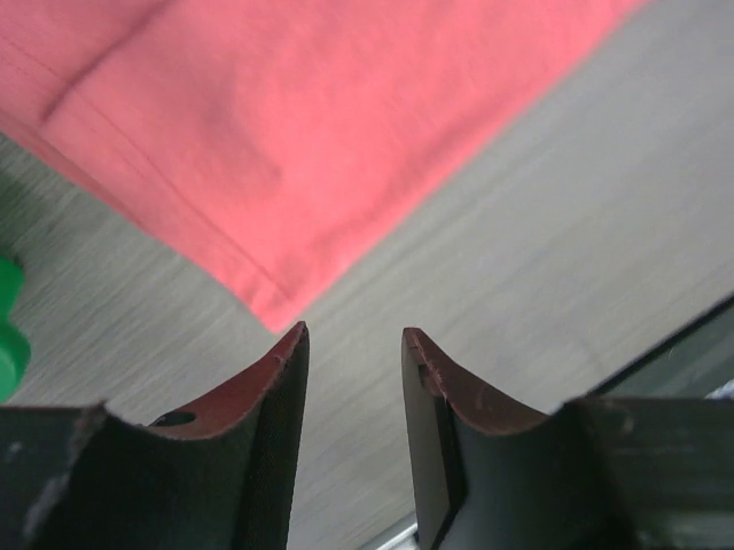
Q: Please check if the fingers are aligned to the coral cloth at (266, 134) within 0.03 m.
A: Nope
